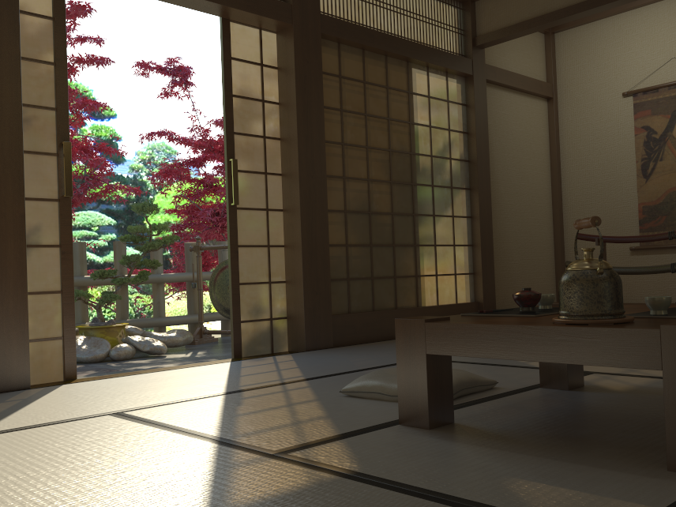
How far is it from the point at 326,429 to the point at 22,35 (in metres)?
2.81

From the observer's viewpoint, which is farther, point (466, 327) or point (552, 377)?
point (552, 377)

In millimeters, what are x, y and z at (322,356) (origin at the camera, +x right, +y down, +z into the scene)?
(-95, 642, 4358)

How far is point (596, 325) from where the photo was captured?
1.84 metres

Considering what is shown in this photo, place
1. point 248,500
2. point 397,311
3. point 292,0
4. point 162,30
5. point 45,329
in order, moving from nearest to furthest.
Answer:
point 248,500
point 45,329
point 292,0
point 397,311
point 162,30

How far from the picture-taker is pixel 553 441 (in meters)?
1.99

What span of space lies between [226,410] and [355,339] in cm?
248

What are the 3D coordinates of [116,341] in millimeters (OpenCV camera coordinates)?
(-1870, 744, 5938)

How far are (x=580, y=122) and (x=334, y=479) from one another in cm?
608

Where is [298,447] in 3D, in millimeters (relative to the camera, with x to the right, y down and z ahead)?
(-115, 570, 2056)

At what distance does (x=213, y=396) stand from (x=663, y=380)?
1927 millimetres

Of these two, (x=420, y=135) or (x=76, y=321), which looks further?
(x=76, y=321)

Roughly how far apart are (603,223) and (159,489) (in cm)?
599

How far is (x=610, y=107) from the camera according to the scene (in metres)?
6.74

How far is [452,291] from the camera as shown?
19.6 feet

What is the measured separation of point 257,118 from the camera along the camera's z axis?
480cm

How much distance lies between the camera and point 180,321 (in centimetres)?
710

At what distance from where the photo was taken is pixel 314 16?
16.2ft

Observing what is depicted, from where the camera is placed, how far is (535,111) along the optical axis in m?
6.99

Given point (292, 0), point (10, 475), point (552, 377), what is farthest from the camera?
point (292, 0)

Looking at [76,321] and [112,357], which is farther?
[76,321]

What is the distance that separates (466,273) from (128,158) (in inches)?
253

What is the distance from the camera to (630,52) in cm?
659
